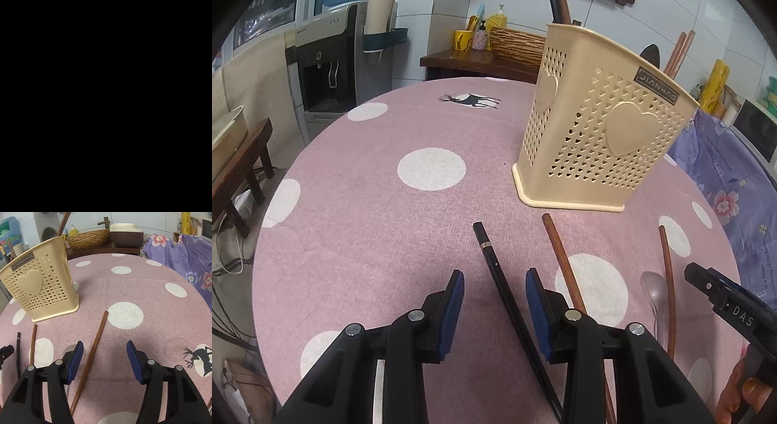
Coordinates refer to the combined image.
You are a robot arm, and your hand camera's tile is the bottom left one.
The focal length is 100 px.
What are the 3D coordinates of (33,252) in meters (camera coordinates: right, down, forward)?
(-0.108, -0.097, 0.094)

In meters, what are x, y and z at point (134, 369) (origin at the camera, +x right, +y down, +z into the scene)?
(0.027, 0.049, 0.086)

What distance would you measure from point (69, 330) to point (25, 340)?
12.5 centimetres

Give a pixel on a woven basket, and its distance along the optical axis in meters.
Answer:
(88,239), 0.551 meters

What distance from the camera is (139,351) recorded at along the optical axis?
0.094m

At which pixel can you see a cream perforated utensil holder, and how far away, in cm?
(39,292), 15.3 cm

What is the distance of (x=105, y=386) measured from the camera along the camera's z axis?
116mm

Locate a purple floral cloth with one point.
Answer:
(202, 265)

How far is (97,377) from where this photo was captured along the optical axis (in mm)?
125

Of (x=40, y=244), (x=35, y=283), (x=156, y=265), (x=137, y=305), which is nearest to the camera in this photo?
(x=40, y=244)

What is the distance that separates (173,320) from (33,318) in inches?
12.40

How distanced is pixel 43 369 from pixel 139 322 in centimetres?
16.5

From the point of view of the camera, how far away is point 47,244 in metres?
0.094

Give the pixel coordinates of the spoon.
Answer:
(70, 348)

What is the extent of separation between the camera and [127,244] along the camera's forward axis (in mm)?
518

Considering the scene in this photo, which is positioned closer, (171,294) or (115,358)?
(115,358)

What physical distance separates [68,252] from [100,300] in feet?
2.515

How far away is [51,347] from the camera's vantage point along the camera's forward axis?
16.1 cm

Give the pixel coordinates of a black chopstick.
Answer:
(18, 352)

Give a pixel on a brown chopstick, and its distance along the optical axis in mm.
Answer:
[95,344], 156 mm

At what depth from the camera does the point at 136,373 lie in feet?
0.255

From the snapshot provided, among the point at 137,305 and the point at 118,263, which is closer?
the point at 137,305

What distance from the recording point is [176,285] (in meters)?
0.242
